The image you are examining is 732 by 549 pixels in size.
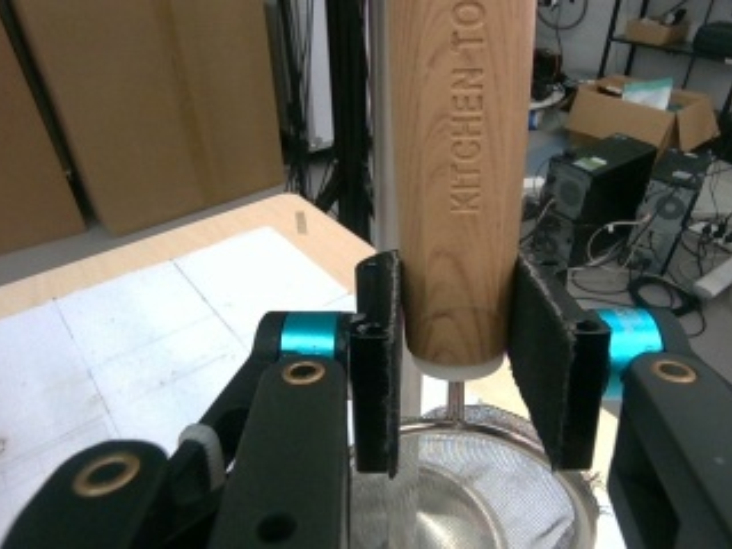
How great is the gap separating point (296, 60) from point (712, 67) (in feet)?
6.58

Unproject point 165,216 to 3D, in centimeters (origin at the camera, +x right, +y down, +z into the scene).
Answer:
(-77.7, -22.8, 200.7)

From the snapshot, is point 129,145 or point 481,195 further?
point 129,145

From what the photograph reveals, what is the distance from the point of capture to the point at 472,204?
9.0cm

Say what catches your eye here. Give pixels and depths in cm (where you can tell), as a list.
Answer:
- handle (458, 172): 8.8 cm
- mesh (470, 490)

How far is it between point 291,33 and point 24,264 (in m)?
1.25

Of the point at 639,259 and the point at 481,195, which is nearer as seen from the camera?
the point at 481,195

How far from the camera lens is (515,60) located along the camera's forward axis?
83 millimetres

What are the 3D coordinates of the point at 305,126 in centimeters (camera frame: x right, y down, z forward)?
(-24.9, -61.9, 211.1)

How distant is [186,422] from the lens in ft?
1.43

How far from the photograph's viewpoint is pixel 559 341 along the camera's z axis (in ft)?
0.25

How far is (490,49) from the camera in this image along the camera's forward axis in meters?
0.08

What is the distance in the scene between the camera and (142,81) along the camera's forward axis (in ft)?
5.71

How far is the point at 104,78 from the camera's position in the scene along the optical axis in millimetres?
1675

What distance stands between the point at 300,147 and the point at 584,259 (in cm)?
123.6

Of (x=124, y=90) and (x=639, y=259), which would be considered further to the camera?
(x=124, y=90)

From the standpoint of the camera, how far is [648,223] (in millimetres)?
1516

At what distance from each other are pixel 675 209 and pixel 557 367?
5.500 ft
